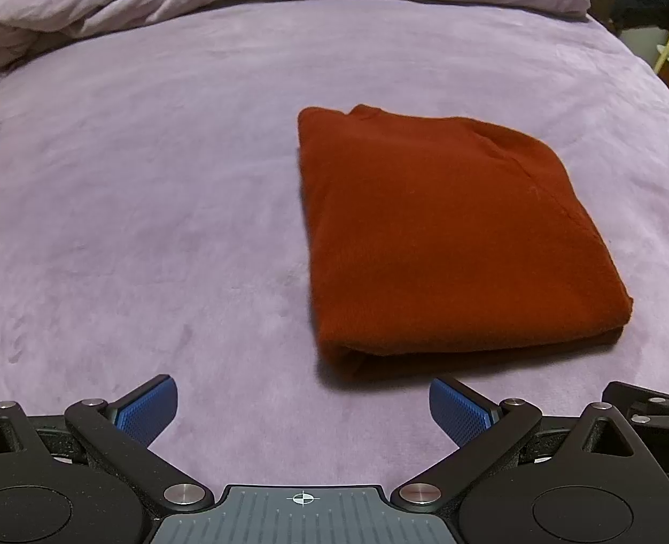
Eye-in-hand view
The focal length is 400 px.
Of the rust-red knit garment at column 450, row 232 and the purple bed cover at column 139, row 227, the more remote from the camera is the purple bed cover.
The spot at column 222, row 38 is at a depth of 60 centimetres.
The distance between the lens and the spot at column 594, row 118 is 42 centimetres.
